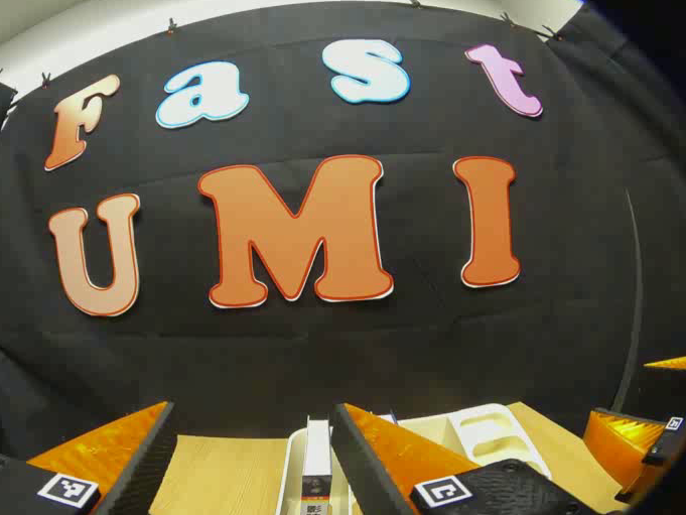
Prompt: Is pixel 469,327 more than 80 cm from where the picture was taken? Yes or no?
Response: no

